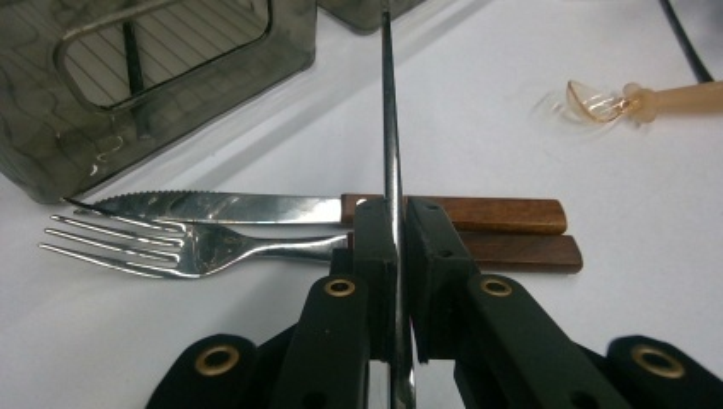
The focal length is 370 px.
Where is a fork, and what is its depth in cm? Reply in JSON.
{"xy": [200, 249], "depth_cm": 14.5}
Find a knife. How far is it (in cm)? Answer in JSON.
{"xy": [478, 213], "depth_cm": 15.8}
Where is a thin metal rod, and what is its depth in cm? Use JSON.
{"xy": [403, 385], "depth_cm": 7.7}
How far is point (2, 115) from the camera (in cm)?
11.4
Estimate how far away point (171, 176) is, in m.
0.17
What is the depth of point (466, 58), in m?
0.23
